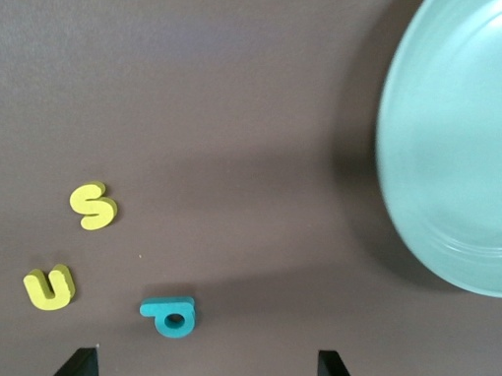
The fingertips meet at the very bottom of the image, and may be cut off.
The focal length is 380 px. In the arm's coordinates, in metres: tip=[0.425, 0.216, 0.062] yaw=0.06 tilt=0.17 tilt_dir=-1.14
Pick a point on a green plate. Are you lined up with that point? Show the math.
Green plate: at (470, 151)
Where the gripper would land: (209, 287)
Error right in the image ~ 0.150 m
Error up in the image ~ 0.079 m
Image right, in the arm's axes = (cos(yaw), sin(yaw)) = (cos(0.06), sin(0.06)) = (0.998, 0.060)
Image up, in the arm's axes = (-sin(yaw), cos(yaw)) = (-0.060, 0.998)
Move = error right * image right + error up * image up = 0.150 * (0.998, 0.060) + 0.079 * (-0.060, 0.998) = (0.145, 0.088) m
Target = tip + move = (0.425, 0.216) + (0.145, 0.088) = (0.570, 0.304) m
Length of the move = sqrt(0.145**2 + 0.088**2) = 0.170 m
Lined up (within 0.02 m)? 0.170 >= 0.02, so no
